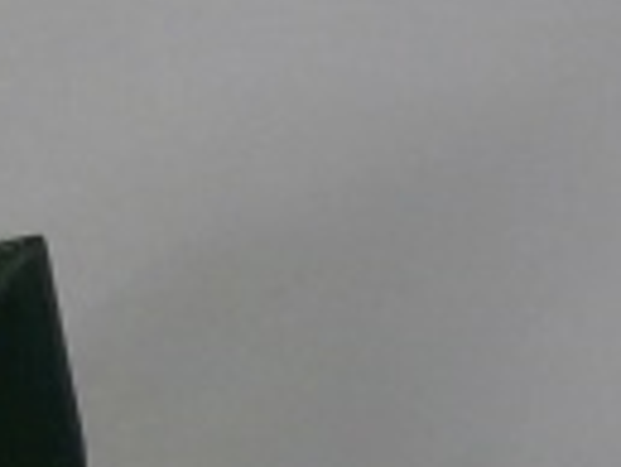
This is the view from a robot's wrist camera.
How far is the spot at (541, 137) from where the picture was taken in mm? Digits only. 172
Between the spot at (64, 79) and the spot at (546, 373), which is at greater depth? spot at (64, 79)
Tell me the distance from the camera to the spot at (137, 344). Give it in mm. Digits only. 160
